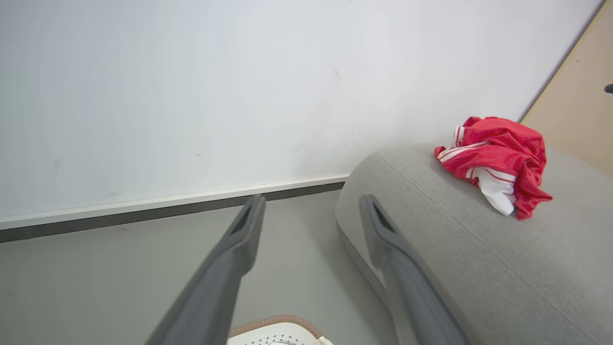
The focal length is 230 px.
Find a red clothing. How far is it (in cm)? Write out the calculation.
Location: (496, 145)
Endpoints: (457, 127), (540, 184)
Span in pixels = sqrt((540 - 457)^2 + (184 - 127)^2) = 101 px
Actual span: about 16.8 cm
Depth = focal length * actual span / span in pixels = 230 * 16.8 / 101 = 38.3 cm
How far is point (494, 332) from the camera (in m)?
0.330
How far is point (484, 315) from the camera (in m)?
0.343
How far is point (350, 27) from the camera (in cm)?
56.3
